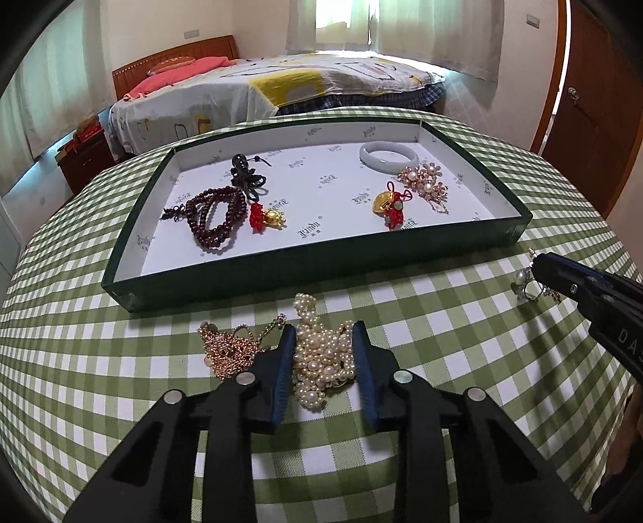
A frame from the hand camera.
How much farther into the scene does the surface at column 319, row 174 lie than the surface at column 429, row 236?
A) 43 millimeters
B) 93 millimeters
B
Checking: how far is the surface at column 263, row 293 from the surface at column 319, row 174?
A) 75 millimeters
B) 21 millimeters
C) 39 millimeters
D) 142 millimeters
D
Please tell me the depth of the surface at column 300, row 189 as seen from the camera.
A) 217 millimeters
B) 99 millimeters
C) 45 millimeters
A
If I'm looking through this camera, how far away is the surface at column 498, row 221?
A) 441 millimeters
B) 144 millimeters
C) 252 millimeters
B
